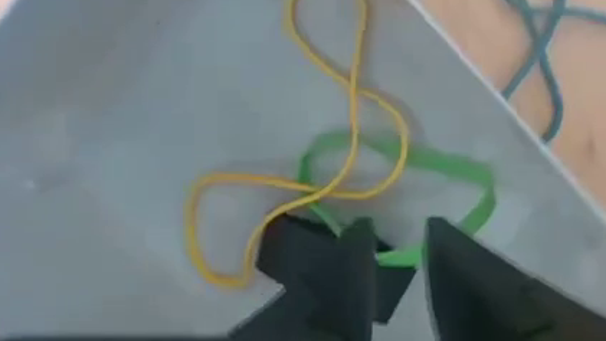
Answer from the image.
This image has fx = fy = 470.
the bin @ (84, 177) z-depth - 0.18 meters.
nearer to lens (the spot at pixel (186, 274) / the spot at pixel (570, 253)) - The spot at pixel (570, 253).
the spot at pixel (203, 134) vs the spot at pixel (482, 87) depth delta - 0.02 meters.
